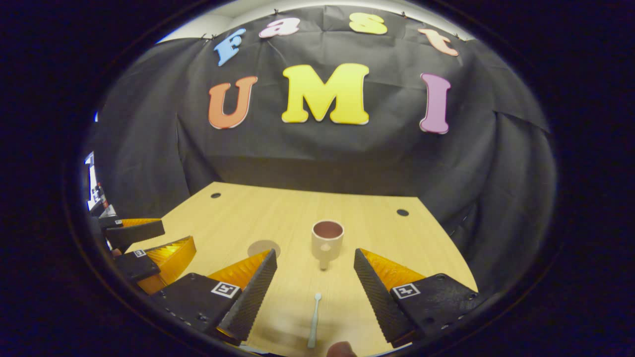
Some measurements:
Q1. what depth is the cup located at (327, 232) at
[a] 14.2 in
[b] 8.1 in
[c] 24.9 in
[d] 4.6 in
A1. a

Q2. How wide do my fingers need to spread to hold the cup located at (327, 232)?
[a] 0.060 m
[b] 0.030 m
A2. a

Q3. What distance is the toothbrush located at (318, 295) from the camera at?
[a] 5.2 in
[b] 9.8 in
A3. b

